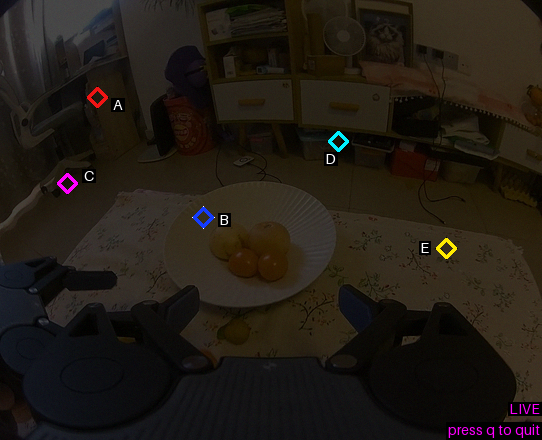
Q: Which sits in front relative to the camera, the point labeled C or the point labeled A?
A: The point labeled A.
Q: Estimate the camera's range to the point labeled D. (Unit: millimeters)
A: 1043 mm.
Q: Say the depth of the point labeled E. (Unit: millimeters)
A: 295 mm.
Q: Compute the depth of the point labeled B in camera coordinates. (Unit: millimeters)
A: 351 mm.
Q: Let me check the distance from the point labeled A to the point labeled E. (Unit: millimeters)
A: 1882 mm.
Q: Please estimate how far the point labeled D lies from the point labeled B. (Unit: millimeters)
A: 885 mm.
